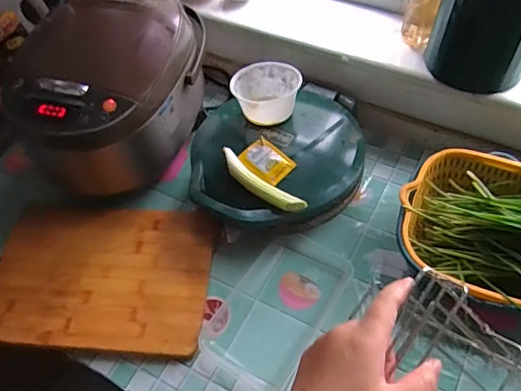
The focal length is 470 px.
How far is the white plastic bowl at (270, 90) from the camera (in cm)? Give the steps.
Edge pixels: (229, 84), (302, 84)
Physical size ≈ 12.3 cm
Apparent size = 302 − 229 = 73 px
Distance from the camera = focal length × physical size / apparent size = 470 × 12.3 / 73 = 79.2 cm
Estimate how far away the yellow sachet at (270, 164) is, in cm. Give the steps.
Edge pixels: (248, 146), (285, 177)
Physical size ≈ 7.5 cm
Apparent size = √((285 − 248)² + (177 − 146)²) = 48 px
Distance from the camera = focal length × physical size / apparent size = 470 × 7.5 / 48 = 73.4 cm
